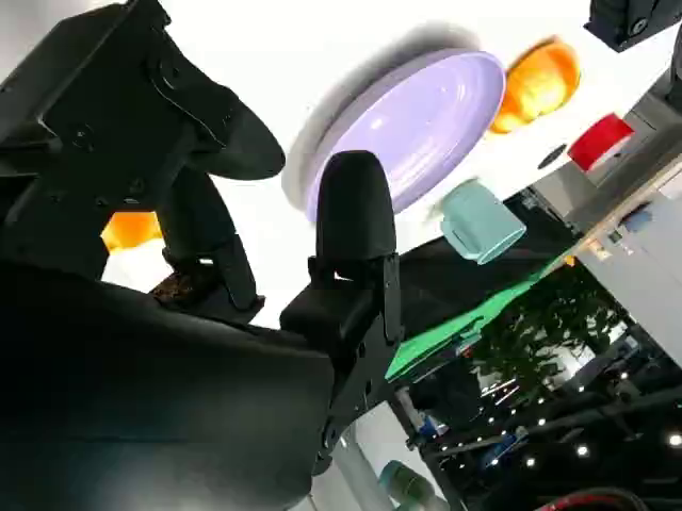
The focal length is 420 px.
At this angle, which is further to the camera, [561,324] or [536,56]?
[561,324]

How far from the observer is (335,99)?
10.76 inches

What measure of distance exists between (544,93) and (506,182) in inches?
12.17

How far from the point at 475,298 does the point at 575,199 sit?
4.100ft

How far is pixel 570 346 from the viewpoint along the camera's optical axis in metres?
3.844

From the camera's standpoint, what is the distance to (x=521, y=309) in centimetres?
388.4

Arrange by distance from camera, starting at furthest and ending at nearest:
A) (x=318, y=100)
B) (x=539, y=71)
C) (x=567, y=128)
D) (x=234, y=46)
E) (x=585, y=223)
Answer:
1. (x=585, y=223)
2. (x=567, y=128)
3. (x=539, y=71)
4. (x=318, y=100)
5. (x=234, y=46)

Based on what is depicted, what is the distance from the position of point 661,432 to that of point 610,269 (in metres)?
2.469

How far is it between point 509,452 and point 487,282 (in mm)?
4079

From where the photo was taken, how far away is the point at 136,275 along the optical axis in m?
0.304

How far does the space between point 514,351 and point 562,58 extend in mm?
4031

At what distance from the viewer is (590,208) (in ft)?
6.250

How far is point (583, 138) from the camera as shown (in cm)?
70.1

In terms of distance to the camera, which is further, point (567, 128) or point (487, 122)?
point (567, 128)

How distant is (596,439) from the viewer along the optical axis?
4.034 metres

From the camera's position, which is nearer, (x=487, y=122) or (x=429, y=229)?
(x=487, y=122)

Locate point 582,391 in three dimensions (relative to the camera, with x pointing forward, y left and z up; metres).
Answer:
(4.119, -2.397, -1.314)

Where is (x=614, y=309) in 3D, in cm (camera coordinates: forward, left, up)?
(347.7, -229.2, -41.8)

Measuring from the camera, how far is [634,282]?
2.335 m

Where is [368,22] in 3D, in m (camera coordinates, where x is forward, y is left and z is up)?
(0.237, -0.015, 0.136)

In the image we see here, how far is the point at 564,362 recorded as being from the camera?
3.883 m

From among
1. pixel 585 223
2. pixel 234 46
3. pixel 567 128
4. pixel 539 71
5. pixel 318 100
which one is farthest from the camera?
pixel 585 223

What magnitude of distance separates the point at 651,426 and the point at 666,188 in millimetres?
3112
